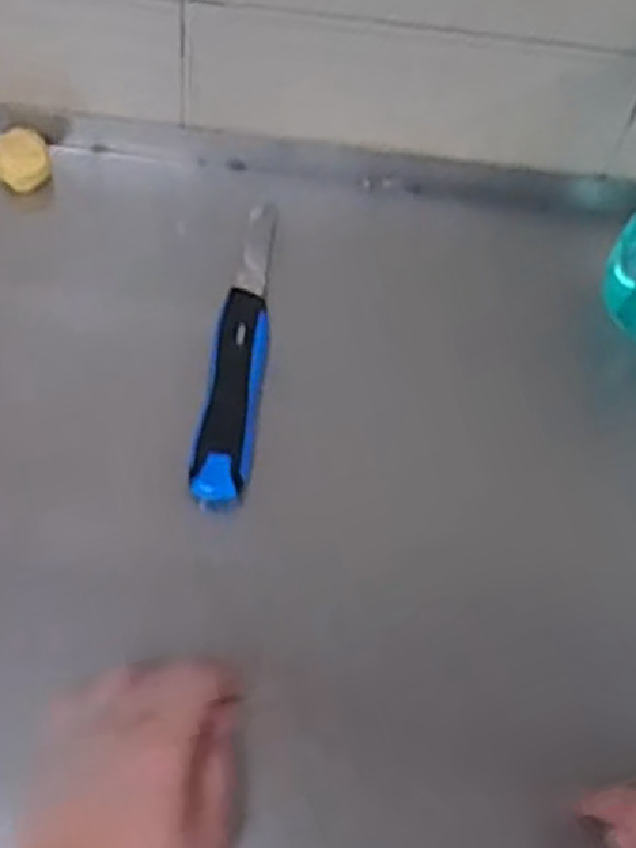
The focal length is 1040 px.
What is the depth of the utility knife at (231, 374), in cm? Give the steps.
Opposite edges: (264, 204), (213, 509)
Actual size across the view ≈ 19.8 cm
Size in the image = √((264 − 213)² + (509 − 204)²) = 309 px
Distance = focal length × actual size ÷ size in the image = 1040 × 19.8 ÷ 309 = 66.6 cm
